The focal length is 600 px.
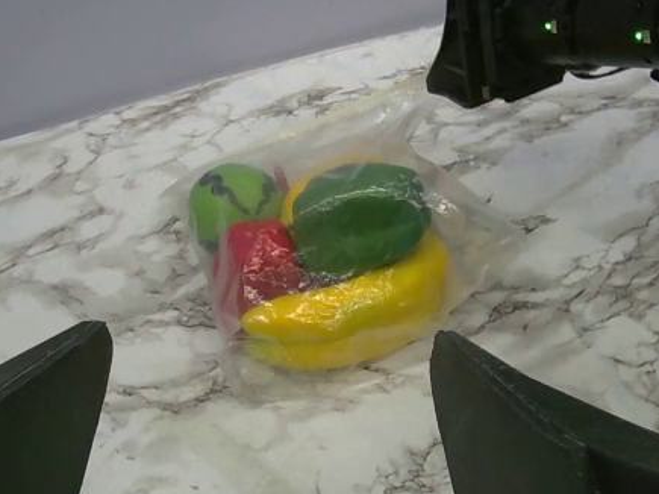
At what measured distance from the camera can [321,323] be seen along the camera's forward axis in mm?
393

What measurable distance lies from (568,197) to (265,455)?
335mm

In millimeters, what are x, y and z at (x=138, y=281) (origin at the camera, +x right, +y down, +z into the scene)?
(-167, 30, 510)

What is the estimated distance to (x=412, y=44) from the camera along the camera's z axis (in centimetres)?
70.3

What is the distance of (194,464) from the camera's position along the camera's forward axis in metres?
0.398

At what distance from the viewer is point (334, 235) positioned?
400mm

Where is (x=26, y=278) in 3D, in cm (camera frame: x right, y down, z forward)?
(-27.7, 2.8, 52.4)

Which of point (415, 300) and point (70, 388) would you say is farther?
point (415, 300)

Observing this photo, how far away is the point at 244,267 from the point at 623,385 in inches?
10.62

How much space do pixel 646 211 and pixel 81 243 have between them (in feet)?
1.636

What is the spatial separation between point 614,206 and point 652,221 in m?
0.031

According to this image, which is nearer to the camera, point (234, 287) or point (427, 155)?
point (234, 287)

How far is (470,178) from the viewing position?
1.810 feet

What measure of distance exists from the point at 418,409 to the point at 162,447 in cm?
18.2

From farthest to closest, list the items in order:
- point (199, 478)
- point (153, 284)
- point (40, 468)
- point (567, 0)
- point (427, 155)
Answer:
point (427, 155) > point (153, 284) > point (199, 478) > point (567, 0) > point (40, 468)

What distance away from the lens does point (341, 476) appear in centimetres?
38.5

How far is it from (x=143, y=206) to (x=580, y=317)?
15.67 inches

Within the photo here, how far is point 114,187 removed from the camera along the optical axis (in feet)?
1.947

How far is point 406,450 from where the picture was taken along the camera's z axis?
1.286 ft

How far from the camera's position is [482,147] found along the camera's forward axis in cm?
57.6

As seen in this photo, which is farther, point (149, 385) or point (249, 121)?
point (249, 121)

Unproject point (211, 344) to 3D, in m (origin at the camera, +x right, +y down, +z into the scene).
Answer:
(-0.093, 0.077, 0.460)

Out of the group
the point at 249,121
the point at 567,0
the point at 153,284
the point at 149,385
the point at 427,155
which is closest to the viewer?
the point at 567,0
